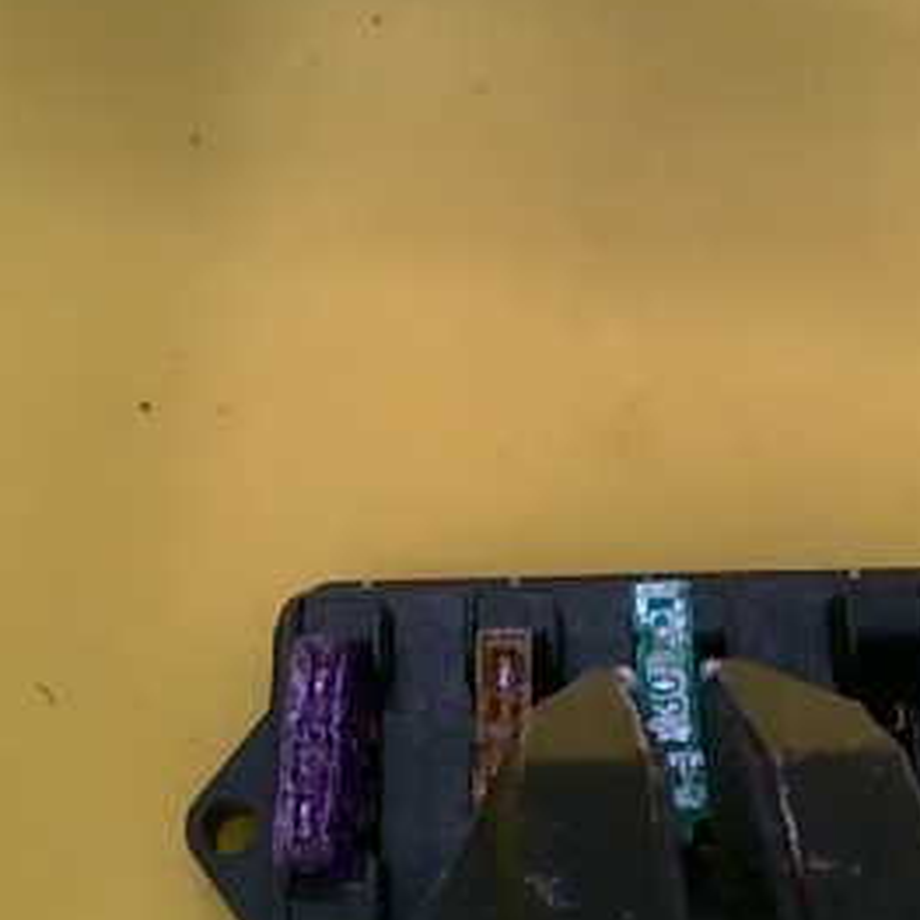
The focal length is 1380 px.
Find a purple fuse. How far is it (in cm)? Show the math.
Location: (330, 676)
Edges: (316, 872), (329, 638)
Apparent size = √((329 - 316)² + (872 - 638)²) = 234 px
True size ≈ 2.1 cm
Depth = focal length · true size / apparent size = 1380 · 2.1 / 234 = 12.4 cm
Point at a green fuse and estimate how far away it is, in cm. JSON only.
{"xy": [659, 599], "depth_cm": 12.8}
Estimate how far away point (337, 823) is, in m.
0.119
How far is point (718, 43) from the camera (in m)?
0.179
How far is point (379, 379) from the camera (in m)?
0.159
